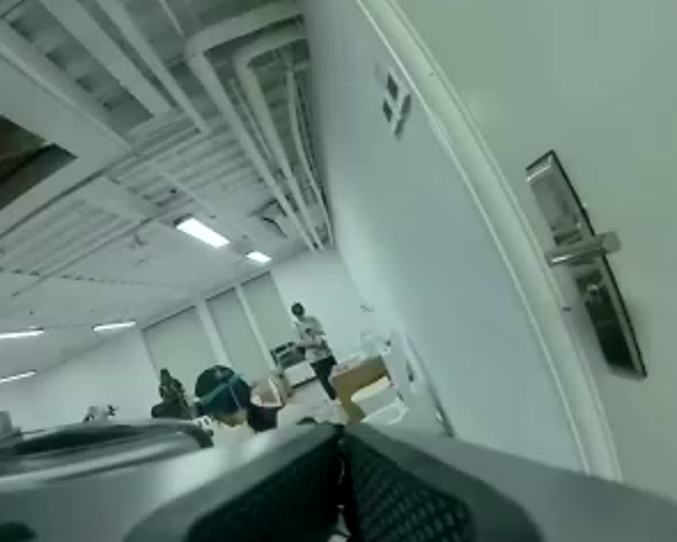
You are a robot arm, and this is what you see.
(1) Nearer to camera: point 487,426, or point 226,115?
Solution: point 487,426
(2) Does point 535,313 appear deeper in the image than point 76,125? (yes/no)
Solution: no
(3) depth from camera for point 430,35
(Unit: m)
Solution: around 0.53 m
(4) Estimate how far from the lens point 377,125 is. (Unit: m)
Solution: around 1.06 m
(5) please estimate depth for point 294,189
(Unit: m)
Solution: around 3.14 m
